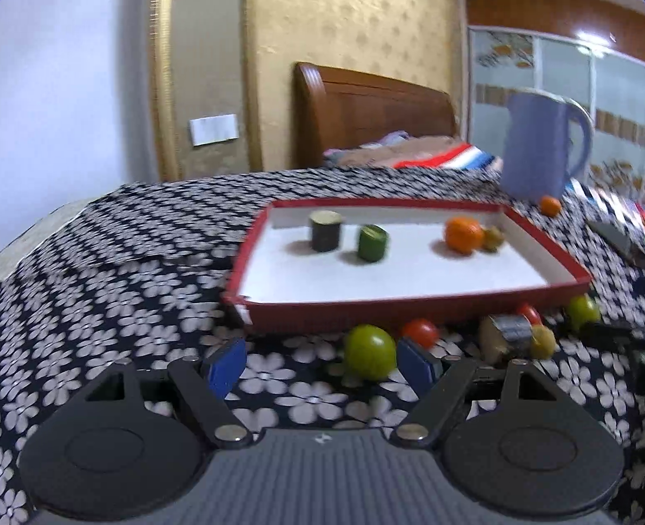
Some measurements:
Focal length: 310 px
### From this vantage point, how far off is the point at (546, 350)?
The point at (546, 350) sits about 0.166 m away.

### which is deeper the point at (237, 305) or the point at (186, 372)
The point at (237, 305).

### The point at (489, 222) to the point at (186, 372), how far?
The distance is about 0.404 m.

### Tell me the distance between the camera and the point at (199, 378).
I'd estimate 0.084 m.

